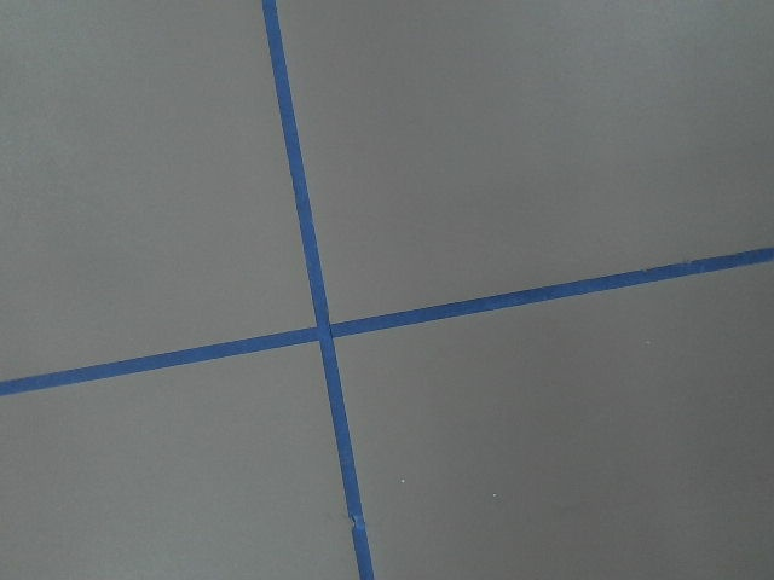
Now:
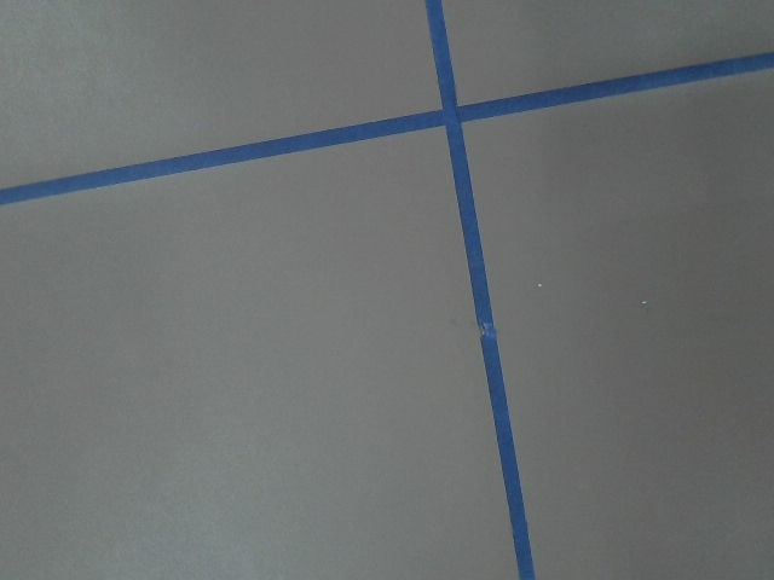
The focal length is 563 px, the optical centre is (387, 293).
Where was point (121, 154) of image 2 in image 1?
[27, 363]
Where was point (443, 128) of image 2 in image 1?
[317, 343]
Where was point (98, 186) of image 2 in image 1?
[5, 392]
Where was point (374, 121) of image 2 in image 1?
[256, 336]
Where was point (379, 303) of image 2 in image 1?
[260, 498]
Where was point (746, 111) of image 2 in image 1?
[577, 329]
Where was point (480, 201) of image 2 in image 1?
[350, 406]
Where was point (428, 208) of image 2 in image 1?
[304, 412]
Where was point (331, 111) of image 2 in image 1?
[219, 327]
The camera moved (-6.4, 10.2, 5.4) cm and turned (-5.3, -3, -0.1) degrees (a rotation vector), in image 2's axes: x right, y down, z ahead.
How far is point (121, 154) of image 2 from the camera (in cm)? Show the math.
Match in image 1: (27, 363)
Lens distortion: small
Without the rotation = (27, 363) rotated by (5.3, 3, 0.1) degrees = (69, 309)
Shift in y = 309 − 154 = 155 px
Pixels from centre = 309 − 293 = 16 px
Depth = (focal length × move down − pixels from centre × move ahead) ÷ shift = (563 × 10.2 − 16 × 5.4) ÷ 155 = (5742.6 − 86.4) ÷ 155 = 5656.2 ÷ 155 = 36.5 cm
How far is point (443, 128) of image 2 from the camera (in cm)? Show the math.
Match in image 1: (317, 343)
Lens distortion: small
Without the rotation = (317, 343) rotated by (5.3, 3, 0.1) degrees = (347, 291)
Shift in y = 291 − 128 = 163 px
Pixels from centre = 291 − 293 = -2 px
Depth = (focal length × move down − pixels from centre × move ahead) ÷ shift = (563 × 10.2 − (-2) × 5.4) ÷ 163 = (5742.6 − (-10.8)) ÷ 163 = 5753.4 ÷ 163 = 35.3 cm
